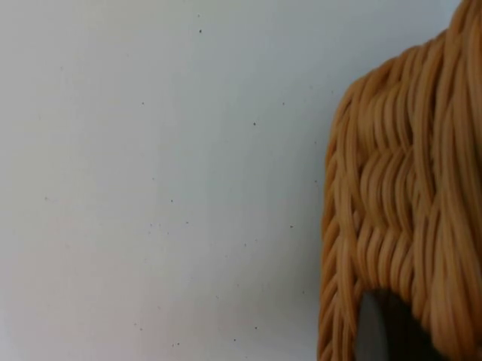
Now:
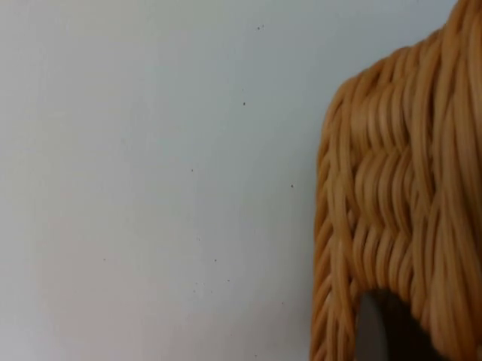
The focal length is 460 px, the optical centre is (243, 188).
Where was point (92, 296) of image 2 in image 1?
[38, 236]
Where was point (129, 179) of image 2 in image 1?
[75, 109]
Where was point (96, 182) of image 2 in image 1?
[36, 111]
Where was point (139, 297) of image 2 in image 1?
[92, 237]
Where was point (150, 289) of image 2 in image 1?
[104, 228]
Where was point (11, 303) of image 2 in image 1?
out of view
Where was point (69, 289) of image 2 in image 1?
[12, 229]
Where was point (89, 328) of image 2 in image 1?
[38, 270]
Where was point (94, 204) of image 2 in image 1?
[35, 137]
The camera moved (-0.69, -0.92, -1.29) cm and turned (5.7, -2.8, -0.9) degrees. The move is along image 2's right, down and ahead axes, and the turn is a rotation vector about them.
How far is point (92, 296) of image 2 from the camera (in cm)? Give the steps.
Same point in image 1: (38, 236)
Lens distortion: small
With the camera's turn undone = (38, 236) rotated by (-5.7, 2.8, 0.9) degrees = (61, 278)
Parallax in x = 61 − 92 = -31 px
Pixels from centre = 61 − 243 = -182 px
Depth = (focal length × move right − pixels from centre × move ahead) / parallax = (460 × (-0.69) − (-182) × (-1.29)) / (-31) = (-317.4 − 234.78) / (-31) = -552.18 / (-31) = 17.8 cm
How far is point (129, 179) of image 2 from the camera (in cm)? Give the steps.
Same point in image 1: (75, 109)
Lens distortion: small
With the camera's turn undone = (75, 109) rotated by (-5.7, 2.8, 0.9) degrees = (103, 154)
Parallax in x = 103 − 129 = -26 px
Pixels from centre = 103 − 243 = -140 px
Depth = (focal length × move right − pixels from centre × move ahead) / parallax = (460 × (-0.69) − (-140) × (-1.29)) / (-26) = (-317.4 − 180.6) / (-26) = -498 / (-26) = 19.2 cm
